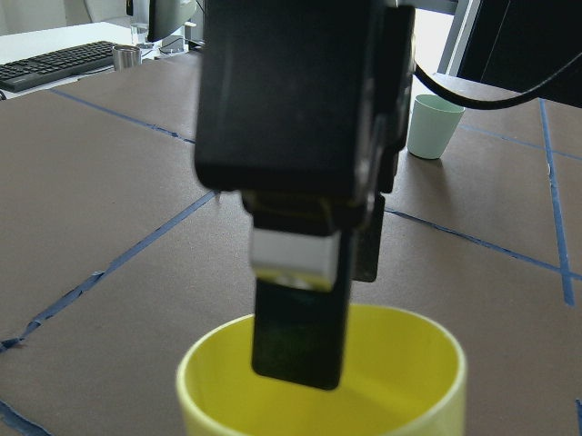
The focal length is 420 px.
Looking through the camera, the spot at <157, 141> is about 60.2 centimetres away.
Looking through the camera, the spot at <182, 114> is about 69.1 centimetres away.
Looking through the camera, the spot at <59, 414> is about 26.6 centimetres away.
